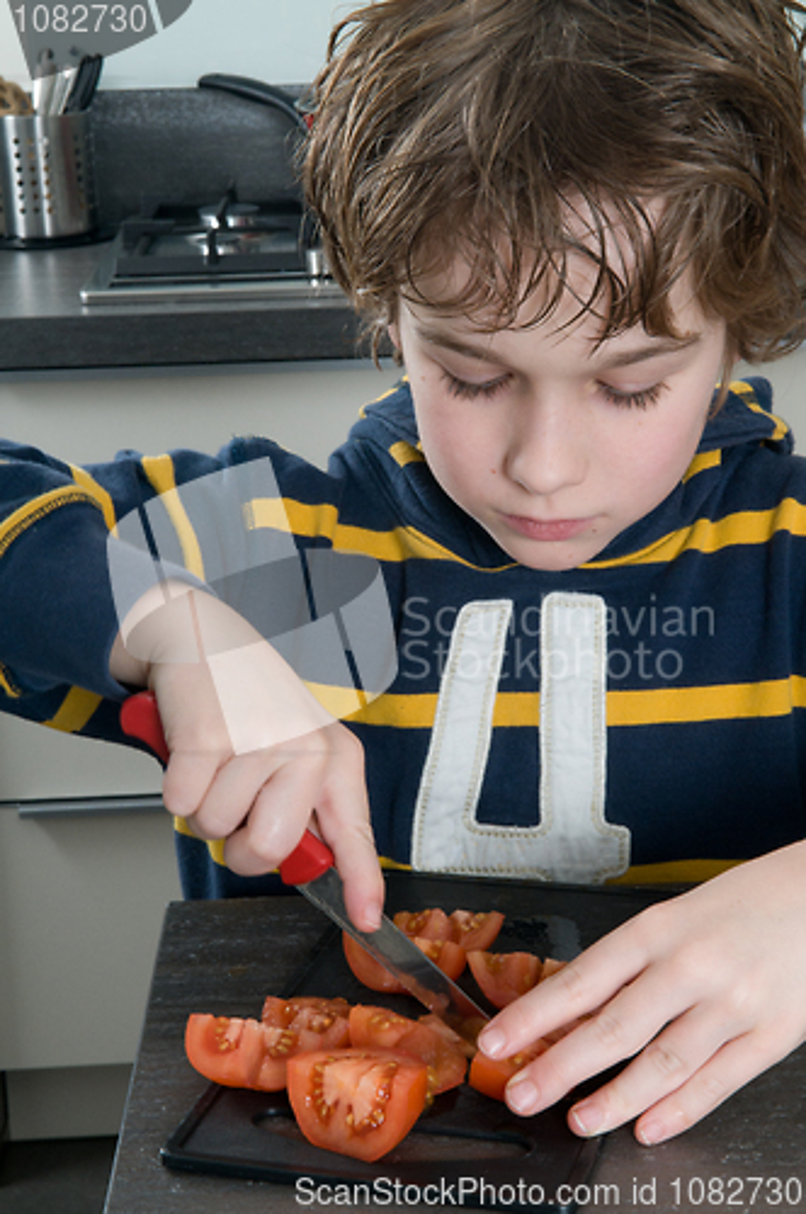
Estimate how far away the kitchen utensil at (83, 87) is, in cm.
176.8
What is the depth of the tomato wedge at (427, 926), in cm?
72.5
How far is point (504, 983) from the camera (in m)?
0.690
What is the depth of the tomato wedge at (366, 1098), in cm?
57.5
